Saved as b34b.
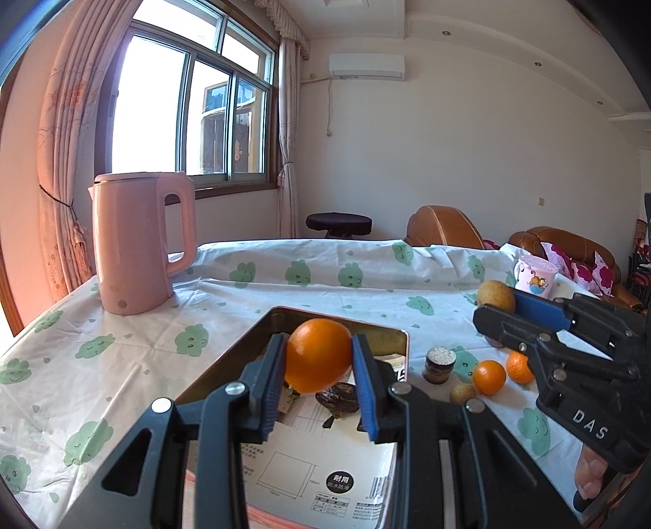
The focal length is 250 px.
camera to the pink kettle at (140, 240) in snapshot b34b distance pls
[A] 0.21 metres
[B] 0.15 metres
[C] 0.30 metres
C
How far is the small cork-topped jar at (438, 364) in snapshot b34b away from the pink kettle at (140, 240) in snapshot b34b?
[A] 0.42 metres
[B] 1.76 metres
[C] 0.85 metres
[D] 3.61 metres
A
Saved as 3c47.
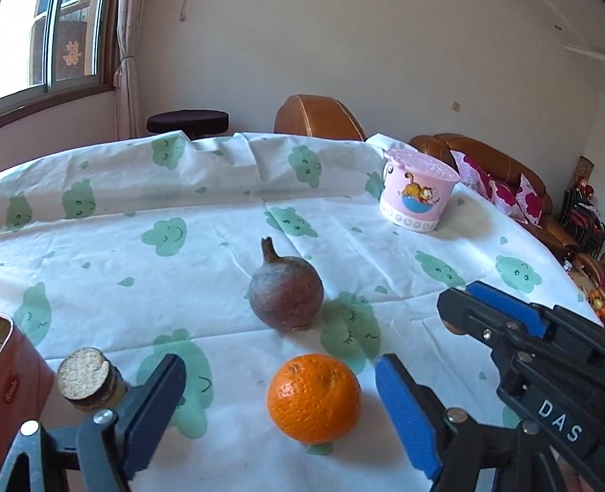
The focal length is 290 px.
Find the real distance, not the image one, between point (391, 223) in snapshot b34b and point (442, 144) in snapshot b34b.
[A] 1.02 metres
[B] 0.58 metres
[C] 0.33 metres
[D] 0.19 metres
A
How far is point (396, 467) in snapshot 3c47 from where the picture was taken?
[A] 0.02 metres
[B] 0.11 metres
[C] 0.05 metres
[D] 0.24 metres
B
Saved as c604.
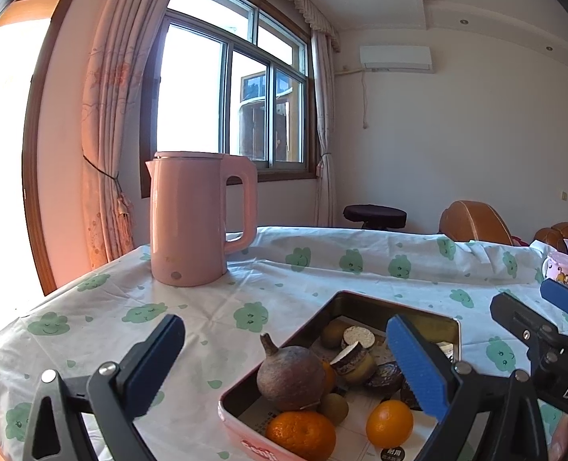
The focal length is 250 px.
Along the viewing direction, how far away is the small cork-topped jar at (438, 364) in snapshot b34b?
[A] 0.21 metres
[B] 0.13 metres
A
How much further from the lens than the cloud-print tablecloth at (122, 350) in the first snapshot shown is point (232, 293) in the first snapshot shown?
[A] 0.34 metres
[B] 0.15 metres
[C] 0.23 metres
B
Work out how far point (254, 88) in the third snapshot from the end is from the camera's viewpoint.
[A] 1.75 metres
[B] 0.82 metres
A
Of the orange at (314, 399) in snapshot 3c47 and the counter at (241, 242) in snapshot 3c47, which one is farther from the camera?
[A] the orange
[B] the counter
B
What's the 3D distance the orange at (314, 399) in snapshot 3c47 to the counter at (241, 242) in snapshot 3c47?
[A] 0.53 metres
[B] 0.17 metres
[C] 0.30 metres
B
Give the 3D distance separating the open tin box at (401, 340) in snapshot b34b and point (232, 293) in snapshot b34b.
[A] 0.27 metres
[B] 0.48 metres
A
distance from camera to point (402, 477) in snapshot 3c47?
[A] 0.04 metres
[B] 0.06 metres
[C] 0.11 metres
C
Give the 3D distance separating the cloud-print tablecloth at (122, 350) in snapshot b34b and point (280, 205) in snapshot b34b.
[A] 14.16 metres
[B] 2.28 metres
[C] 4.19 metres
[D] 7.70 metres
B
